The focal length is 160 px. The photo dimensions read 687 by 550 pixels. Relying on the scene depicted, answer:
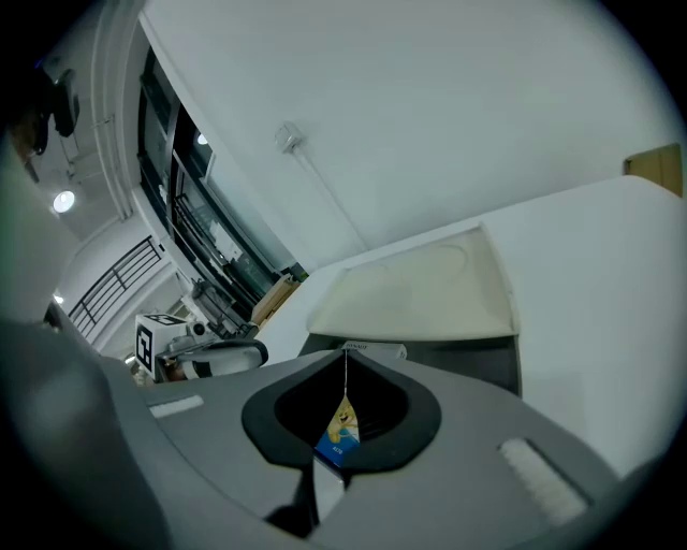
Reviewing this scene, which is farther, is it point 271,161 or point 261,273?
point 261,273

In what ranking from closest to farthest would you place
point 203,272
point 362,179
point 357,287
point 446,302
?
point 446,302
point 357,287
point 362,179
point 203,272

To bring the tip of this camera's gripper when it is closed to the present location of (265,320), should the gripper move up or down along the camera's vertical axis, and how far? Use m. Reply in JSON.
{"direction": "down", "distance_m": 0.170}

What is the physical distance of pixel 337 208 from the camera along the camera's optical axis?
1.894 feet

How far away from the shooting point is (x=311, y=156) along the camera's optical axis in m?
0.48

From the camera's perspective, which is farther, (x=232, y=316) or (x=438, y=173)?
(x=232, y=316)

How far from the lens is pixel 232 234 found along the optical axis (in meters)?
1.35

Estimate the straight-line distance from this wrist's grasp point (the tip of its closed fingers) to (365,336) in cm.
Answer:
5.5

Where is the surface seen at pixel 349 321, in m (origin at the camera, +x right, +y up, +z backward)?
(0.001, -0.058, -0.185)

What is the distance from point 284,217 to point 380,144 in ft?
1.62

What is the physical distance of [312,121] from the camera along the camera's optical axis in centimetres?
40.5

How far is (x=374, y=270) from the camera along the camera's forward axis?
245mm

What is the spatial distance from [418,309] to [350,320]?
0.08 metres

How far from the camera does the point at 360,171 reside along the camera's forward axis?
1.530 feet

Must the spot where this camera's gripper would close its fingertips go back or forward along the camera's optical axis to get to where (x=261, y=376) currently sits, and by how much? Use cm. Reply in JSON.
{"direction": "back", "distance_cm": 4.5}

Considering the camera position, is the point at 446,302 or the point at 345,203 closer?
the point at 446,302

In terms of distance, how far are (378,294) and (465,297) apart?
9.7 centimetres

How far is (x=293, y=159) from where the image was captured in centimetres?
51.0

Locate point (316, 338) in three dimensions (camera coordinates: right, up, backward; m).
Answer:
(-0.048, -0.099, -0.226)

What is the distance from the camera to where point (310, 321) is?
234 mm

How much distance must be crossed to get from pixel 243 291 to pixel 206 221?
3.228 ft

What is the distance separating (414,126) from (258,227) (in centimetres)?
135.6

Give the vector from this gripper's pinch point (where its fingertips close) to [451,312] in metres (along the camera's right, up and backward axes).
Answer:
(0.087, 0.021, -0.006)

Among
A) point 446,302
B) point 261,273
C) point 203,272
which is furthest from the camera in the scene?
point 203,272

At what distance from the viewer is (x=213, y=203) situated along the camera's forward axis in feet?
4.10

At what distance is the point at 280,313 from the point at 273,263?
42.73 inches

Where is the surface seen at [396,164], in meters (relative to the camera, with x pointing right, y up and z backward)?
(0.139, 0.311, -0.416)
